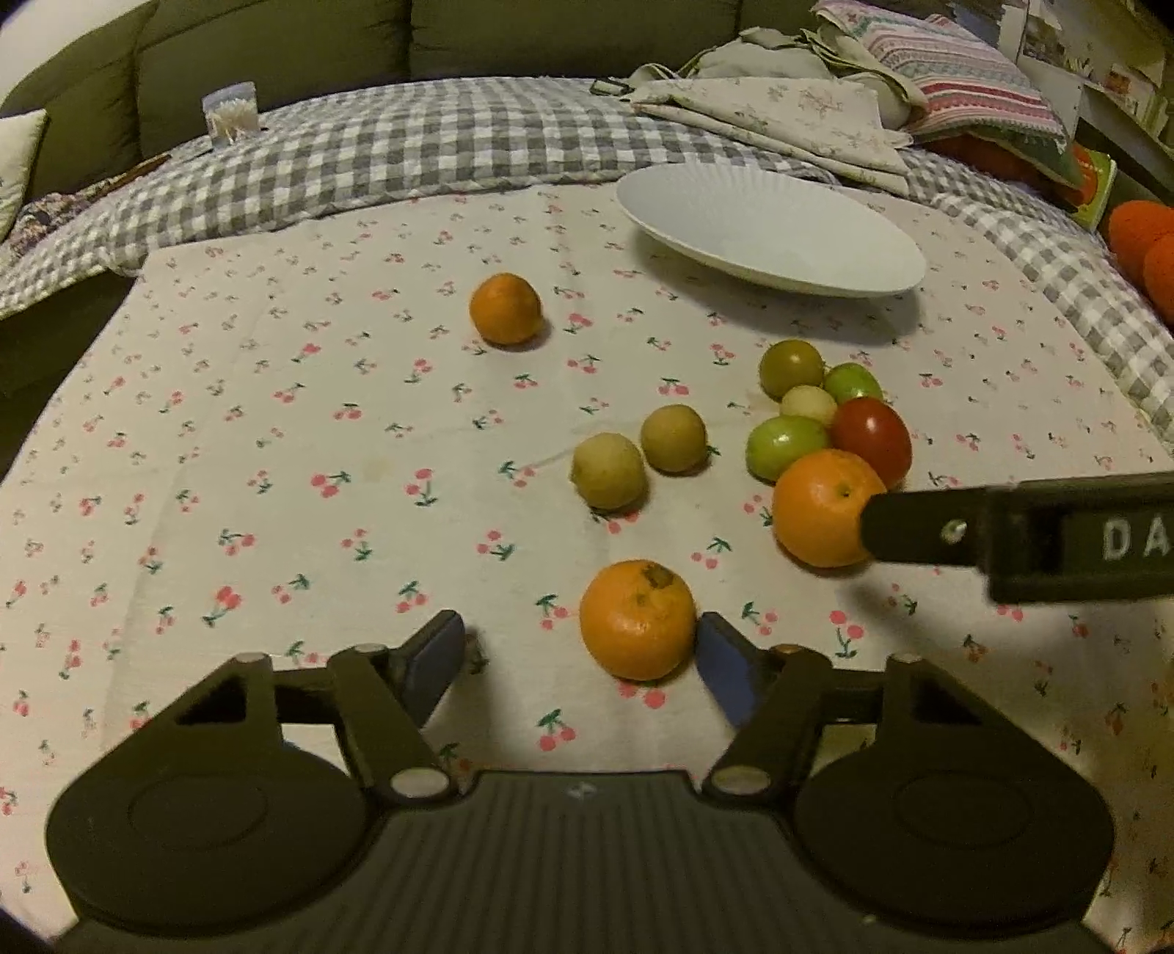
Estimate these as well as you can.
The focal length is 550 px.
**If a zoomed-in crop is centered on the larger orange at pixel (x=637, y=614) and I want it on the red tomato at pixel (x=866, y=428) instead, which way do I slide the crop, left or right?**
right

**Would the red tomato at pixel (x=866, y=428) sit on the left once the photo is rotated through 180 degrees?**
yes

